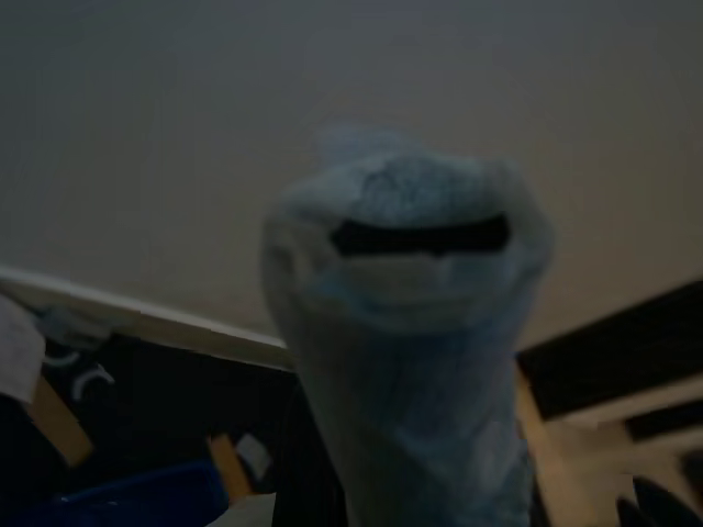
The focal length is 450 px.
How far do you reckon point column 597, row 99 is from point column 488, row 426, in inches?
17.5 in
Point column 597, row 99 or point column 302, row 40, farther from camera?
Point column 597, row 99
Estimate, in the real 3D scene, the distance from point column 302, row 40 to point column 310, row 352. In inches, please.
12.8 in
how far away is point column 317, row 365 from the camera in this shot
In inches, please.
3.1 in
